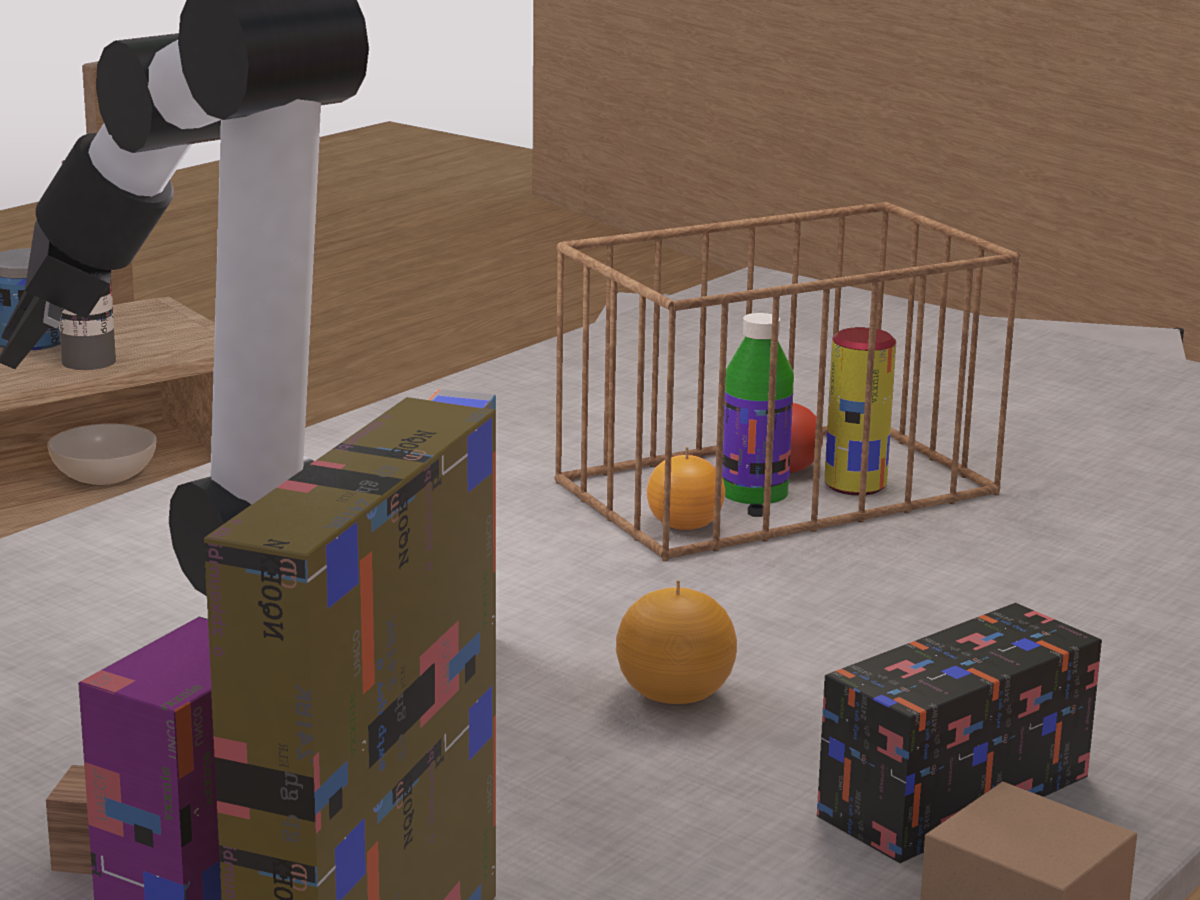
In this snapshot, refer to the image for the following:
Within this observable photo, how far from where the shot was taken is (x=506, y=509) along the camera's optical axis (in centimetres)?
183.2

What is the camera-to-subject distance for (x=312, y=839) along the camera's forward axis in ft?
3.414

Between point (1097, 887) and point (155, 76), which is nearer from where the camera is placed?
point (1097, 887)

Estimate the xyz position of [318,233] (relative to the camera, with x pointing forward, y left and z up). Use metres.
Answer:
(6.157, 0.777, 0.597)

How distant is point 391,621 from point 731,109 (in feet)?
15.632

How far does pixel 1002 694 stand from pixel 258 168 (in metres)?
0.535

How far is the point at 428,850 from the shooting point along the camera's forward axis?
1172 mm

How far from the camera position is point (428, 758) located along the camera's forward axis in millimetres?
1154

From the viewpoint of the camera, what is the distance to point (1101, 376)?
218.0 cm

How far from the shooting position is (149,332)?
263.1 centimetres

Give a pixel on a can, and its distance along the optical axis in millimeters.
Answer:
[853, 408], 1843 millimeters

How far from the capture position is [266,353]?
129.0 centimetres

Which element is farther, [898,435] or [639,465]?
[898,435]

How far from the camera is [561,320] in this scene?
1836mm

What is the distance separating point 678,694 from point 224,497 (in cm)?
34.2

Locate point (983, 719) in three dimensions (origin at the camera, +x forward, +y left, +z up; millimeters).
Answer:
(1331, -229, -161)

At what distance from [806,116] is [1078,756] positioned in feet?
13.826

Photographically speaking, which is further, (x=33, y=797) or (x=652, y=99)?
(x=652, y=99)
